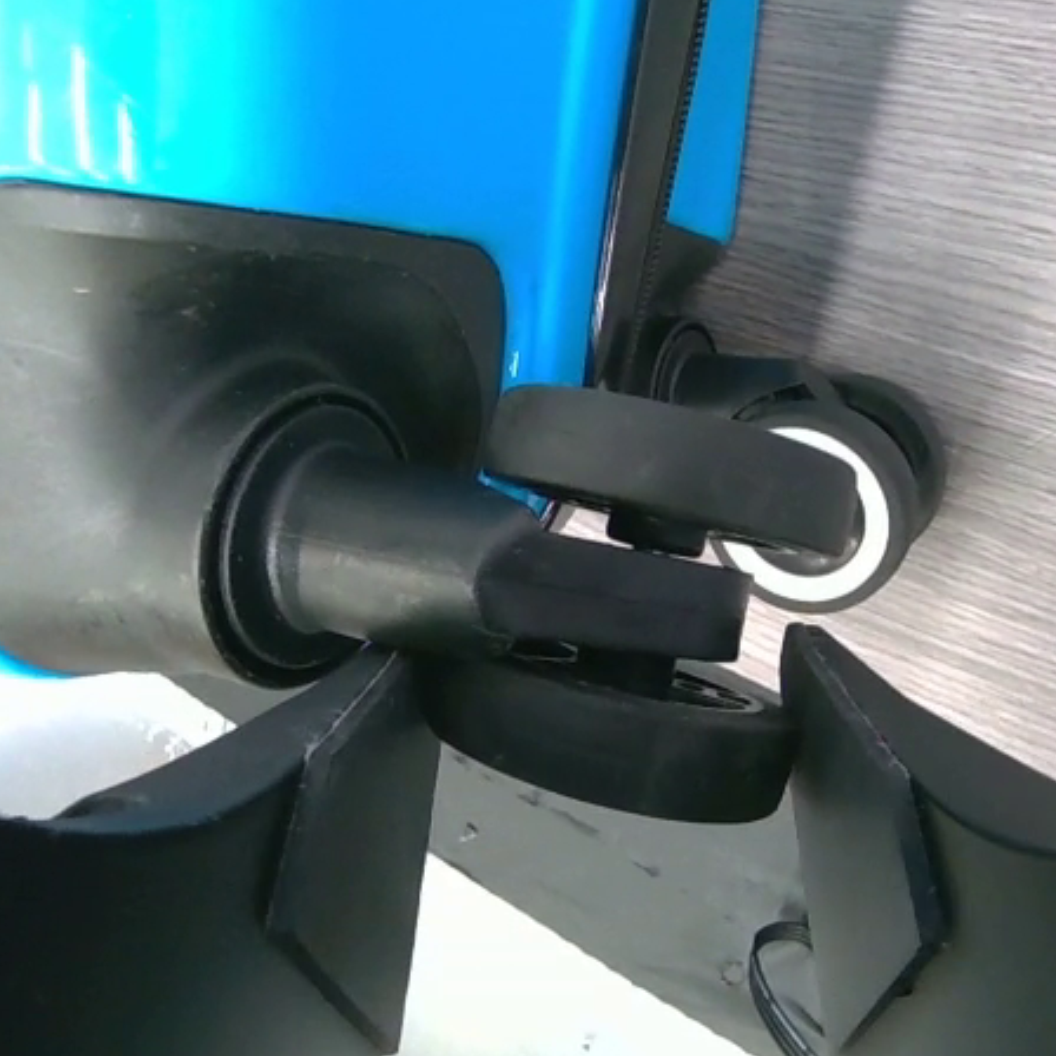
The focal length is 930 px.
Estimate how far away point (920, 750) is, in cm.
8.8
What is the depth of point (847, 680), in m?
0.113
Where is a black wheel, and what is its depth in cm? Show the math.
Pixel: (696, 753)
Opposite edges: (428, 714), (793, 753)
Size in the image = sqrt((793 - 428)^2 + (753 - 714)^2) = 367 px
True size ≈ 4.0 cm
Depth = focal length * true size / size in the image = 930 * 4.0 / 367 = 10.1 cm
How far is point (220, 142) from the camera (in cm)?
11.8
